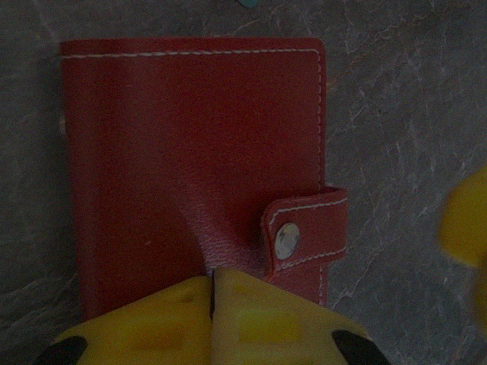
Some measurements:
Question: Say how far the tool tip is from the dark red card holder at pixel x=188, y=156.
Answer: The gap is 1.4 inches.

